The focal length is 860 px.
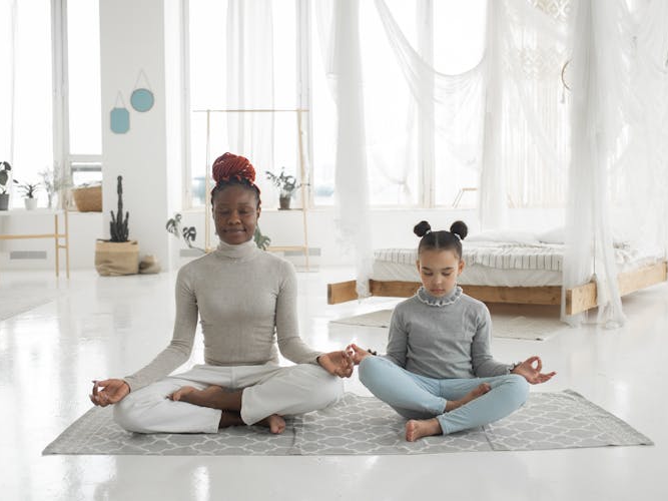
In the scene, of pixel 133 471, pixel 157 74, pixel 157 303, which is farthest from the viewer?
pixel 157 74

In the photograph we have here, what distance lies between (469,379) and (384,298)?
138 inches

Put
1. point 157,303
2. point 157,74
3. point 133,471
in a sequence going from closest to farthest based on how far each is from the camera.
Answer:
point 133,471
point 157,303
point 157,74

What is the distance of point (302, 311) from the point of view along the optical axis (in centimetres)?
547

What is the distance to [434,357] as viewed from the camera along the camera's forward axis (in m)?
2.79

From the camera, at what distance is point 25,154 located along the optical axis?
27.9 ft

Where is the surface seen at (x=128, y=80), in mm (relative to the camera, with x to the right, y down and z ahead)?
(-1892, -1564, 7979)

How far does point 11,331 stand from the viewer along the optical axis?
480 centimetres

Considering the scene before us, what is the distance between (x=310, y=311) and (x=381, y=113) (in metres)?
1.51

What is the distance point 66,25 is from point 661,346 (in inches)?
262

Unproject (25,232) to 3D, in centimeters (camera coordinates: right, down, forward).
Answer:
(-294, -17, 826)

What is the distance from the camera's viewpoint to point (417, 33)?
8518 millimetres

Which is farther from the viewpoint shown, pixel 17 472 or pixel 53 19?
pixel 53 19

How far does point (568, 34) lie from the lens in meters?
4.65

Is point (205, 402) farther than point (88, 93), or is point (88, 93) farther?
point (88, 93)

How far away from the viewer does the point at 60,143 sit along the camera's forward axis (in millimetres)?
8568

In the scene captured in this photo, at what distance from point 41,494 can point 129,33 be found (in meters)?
6.43

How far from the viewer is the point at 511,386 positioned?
102 inches

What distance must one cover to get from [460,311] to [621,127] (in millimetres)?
2409

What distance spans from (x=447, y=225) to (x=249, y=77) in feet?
7.95

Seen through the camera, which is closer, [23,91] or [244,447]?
[244,447]

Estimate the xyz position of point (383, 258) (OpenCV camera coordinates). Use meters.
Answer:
(0.29, 0.05, 5.19)

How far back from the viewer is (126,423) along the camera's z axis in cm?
260
